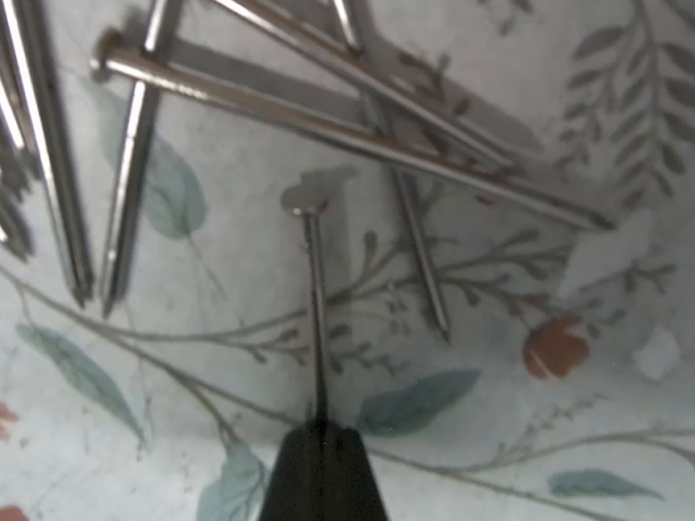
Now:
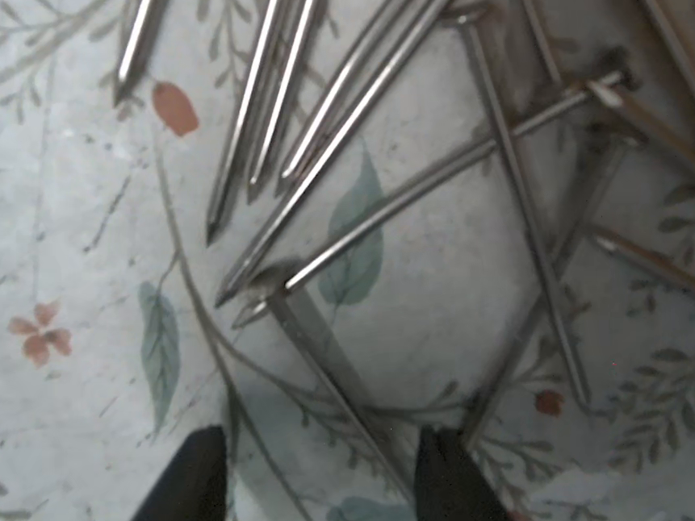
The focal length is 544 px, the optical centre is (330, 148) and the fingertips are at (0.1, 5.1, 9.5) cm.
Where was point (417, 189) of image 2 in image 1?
[148, 74]
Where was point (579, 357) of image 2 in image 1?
[477, 124]
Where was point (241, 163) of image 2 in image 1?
out of view
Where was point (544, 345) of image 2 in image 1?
[431, 135]
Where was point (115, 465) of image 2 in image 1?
[137, 485]
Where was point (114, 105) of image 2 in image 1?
out of view
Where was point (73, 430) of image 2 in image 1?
[79, 475]
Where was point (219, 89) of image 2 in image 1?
out of view
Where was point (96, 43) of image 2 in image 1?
out of view
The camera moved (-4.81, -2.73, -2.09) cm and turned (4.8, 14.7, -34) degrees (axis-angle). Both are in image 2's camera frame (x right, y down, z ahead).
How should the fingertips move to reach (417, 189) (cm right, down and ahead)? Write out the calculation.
Match in image 1: (148, 74)
Lens distortion: small
Without the rotation = (148, 74) rotated by (-4.8, -14.7, 34) degrees = (58, -28)
Shift in x = 58 - 417 = -359 px
Pixels from centre = 58 - 330 = -272 px
Depth = (focal length * move right - pixels from centre * move ahead) / shift = (544 * (-4.81) - (-272) * (-2.09)) / (-359) = (-2616.64 - 568.48) / (-359) = -3185.12 / (-359) = 8.9 cm
Right of the camera = (x - centre x) * depth / focal length = (417 - 330) * 8.9 / 544 = 1.4 cm
Down from the camera = (y - centre y) * depth / focal length = (189 - 148) * 8.9 / 544 = 0.7 cm
From the fingertips = (right, down, depth) - fingertips = (1.4, 0.7, 8.9) - (0.1, 5.1, 9.5) = (1.3, -4.4, -0.6) cm
Would closing now pinch that exact spot? no
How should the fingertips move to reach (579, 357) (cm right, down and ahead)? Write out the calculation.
Match in image 1: (477, 124)
Lens distortion: small
Without the rotation = (477, 124) rotated by (-4.8, -14.7, 34) degrees = (318, 211)
Shift in x = 318 - 579 = -261 px
Pixels from centre = 318 - 330 = -12 px
Depth = (focal length * move right - pixels from centre * move ahead) / shift = (544 * (-4.81) - (-12) * (-2.09)) / (-261) = (-2616.64 - 25.08) / (-261) = -2641.72 / (-261) = 10.1 cm
Right of the camera ≈ 4.7 cm
Down from the camera ≈ 3.7 cm
From the fingertips = (right, down, depth) - fingertips = (4.7, 3.7, 10.1) - (0.1, 5.1, 9.5) = (4.6, -1.4, 0.6) cm
Would closing now pinch that exact spot? maybe
